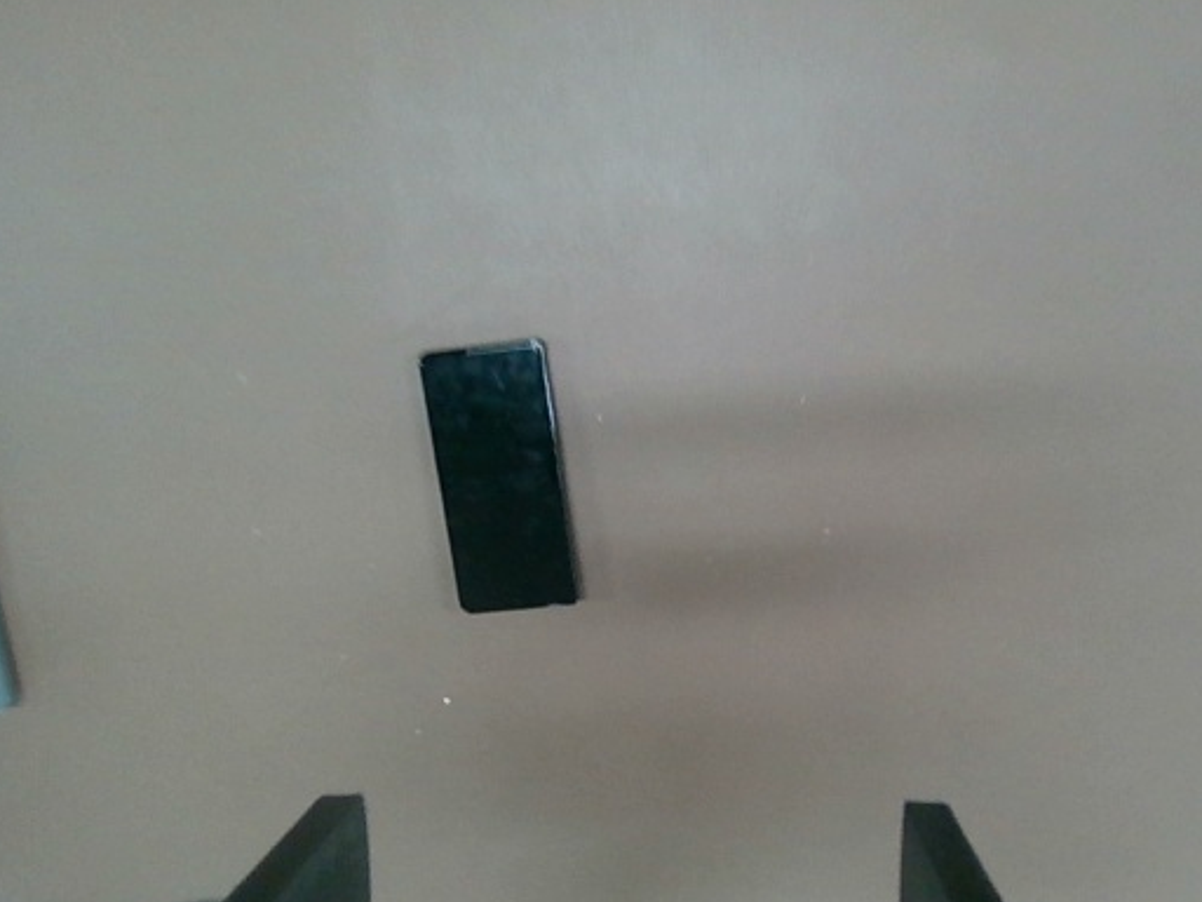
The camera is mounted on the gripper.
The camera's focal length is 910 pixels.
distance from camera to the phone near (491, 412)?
516mm.
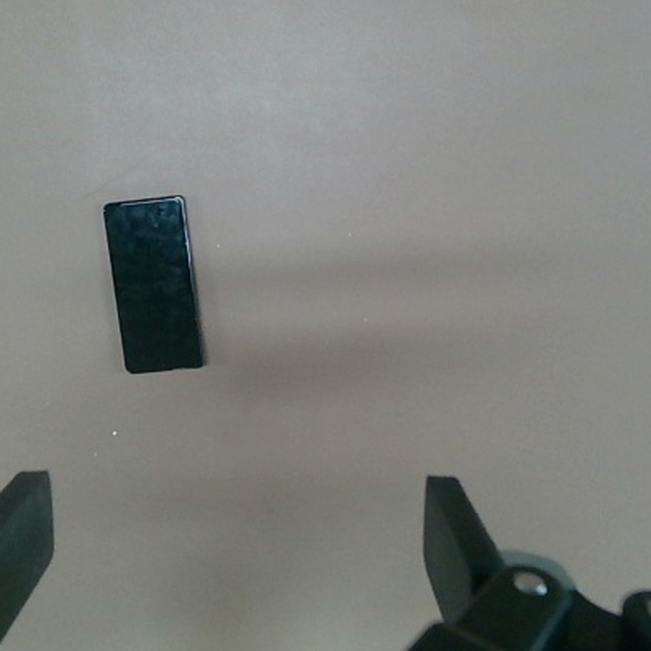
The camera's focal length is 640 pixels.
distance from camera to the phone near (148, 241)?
564mm.
